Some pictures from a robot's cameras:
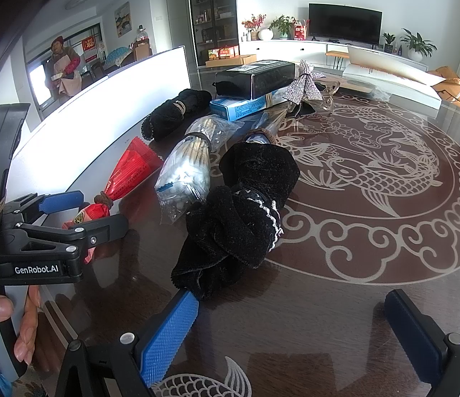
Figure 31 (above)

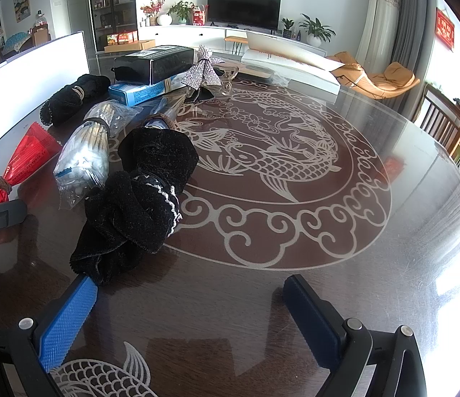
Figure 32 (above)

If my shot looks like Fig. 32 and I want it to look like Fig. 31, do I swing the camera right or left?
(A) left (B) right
A
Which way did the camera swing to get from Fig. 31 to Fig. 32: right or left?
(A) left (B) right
B
